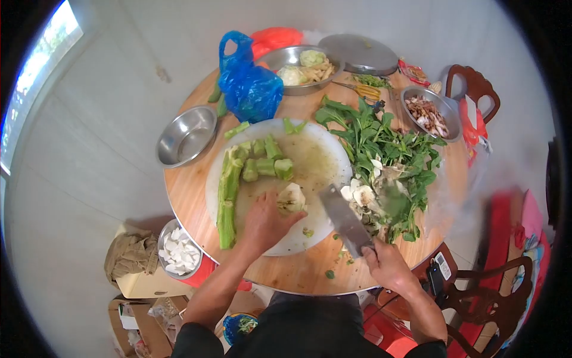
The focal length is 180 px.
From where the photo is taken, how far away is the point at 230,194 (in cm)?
45.5

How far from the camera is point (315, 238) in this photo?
1.345 ft

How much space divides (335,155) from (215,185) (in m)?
0.354

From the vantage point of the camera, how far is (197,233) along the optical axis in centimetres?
49.8

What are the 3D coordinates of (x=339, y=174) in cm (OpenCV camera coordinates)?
(15.8, -2.1, 47.0)

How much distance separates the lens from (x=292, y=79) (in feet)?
1.954

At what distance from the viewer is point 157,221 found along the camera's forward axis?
2.734 ft

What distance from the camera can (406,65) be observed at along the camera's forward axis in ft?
2.094

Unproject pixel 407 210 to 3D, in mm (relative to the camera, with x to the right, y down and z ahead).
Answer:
(347, 76, 407)

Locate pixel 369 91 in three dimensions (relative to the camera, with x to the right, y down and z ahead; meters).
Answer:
(0.360, -0.369, 0.611)

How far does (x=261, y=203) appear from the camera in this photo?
37.0 cm

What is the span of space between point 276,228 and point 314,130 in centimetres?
34.1

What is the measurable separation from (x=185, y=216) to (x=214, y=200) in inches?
5.29

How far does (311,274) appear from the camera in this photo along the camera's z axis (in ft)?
1.355

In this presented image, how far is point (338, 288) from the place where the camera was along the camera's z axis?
1.246ft

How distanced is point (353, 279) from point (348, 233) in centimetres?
12.9

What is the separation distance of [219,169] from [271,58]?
0.516 m

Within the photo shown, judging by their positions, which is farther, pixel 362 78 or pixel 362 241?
pixel 362 78

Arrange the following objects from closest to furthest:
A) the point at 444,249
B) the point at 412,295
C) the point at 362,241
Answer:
1. the point at 412,295
2. the point at 362,241
3. the point at 444,249

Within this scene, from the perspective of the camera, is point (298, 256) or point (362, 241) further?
point (298, 256)

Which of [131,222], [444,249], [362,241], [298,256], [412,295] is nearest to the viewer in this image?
[412,295]

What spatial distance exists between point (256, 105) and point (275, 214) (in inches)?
13.75

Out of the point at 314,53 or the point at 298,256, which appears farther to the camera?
the point at 314,53
